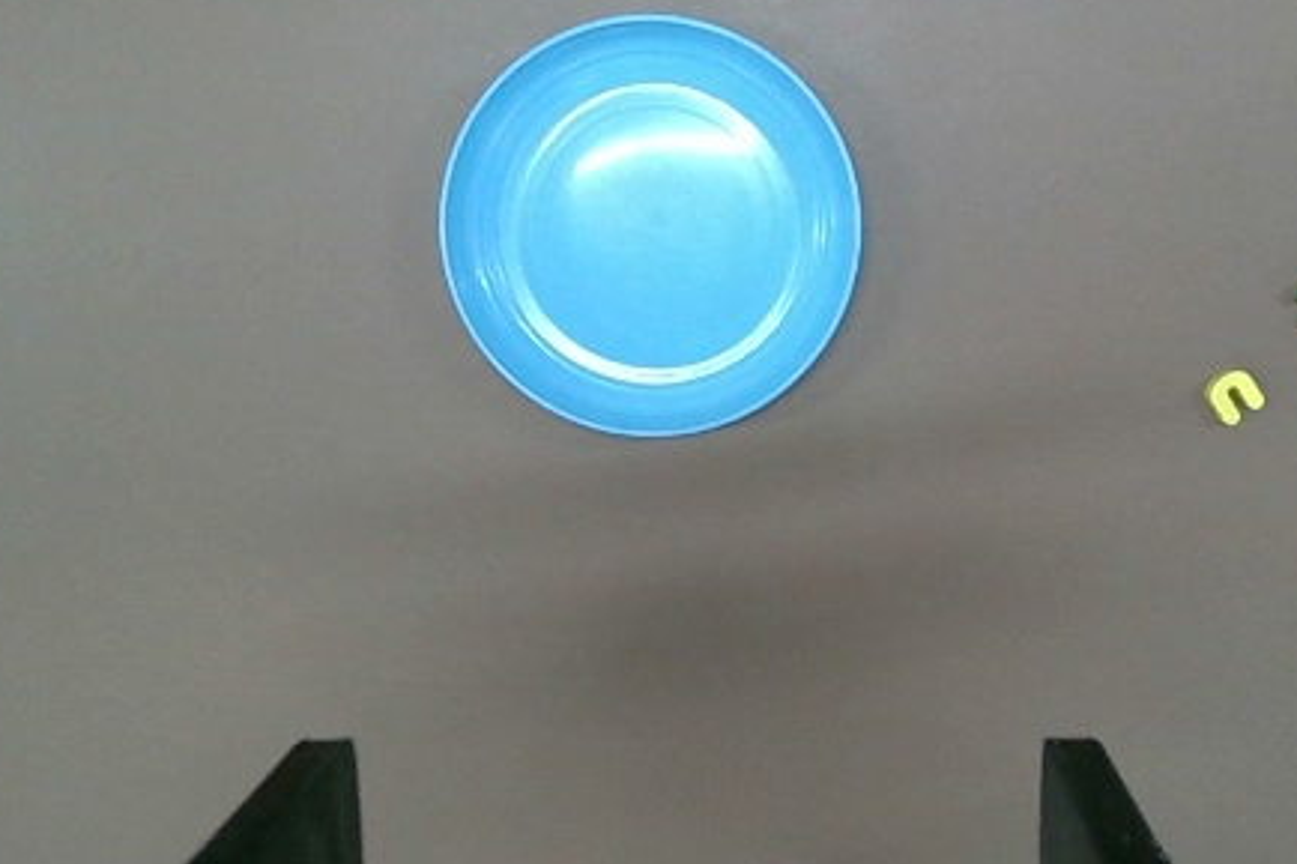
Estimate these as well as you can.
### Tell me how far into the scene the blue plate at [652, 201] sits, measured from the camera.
55.7 centimetres

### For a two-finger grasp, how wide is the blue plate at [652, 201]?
19.5 centimetres

